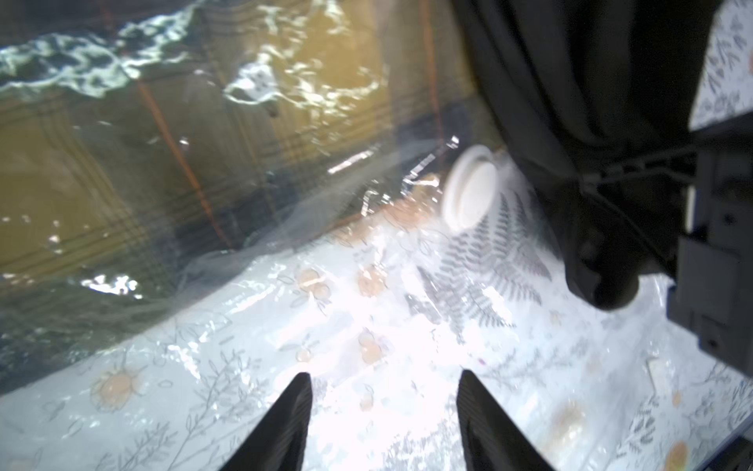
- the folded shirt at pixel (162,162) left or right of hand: left
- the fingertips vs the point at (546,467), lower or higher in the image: higher
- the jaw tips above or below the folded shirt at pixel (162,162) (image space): below
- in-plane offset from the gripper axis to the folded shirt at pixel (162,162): left: 0.09 m and up: 0.06 m
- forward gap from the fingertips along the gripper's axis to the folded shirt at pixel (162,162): 0.04 m
